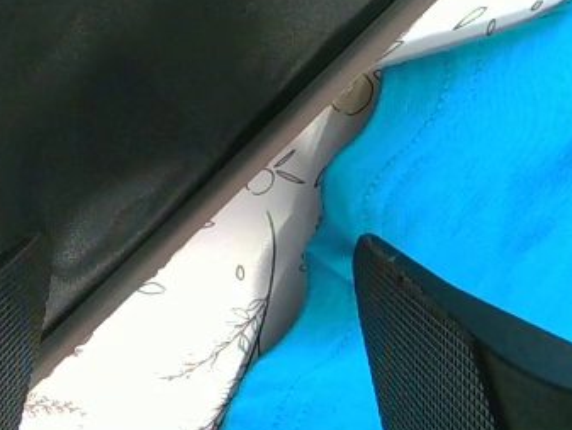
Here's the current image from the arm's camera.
Is the separation between pixel (94, 68) and the camera under 0.33 meters?
yes
What's the camera depth reading for pixel (201, 216) (metres)? Number only.
0.156
Between pixel (11, 296) and pixel (168, 75), what's the distance (metres)? Number only.
0.057
Depth reading at pixel (309, 34) (metres)? Number only.
0.150
Judge whether pixel (168, 75) lies more than 0.06 meters away from the camera.
yes
camera to pixel (472, 143) distance pls
[metres] Number only.
0.168
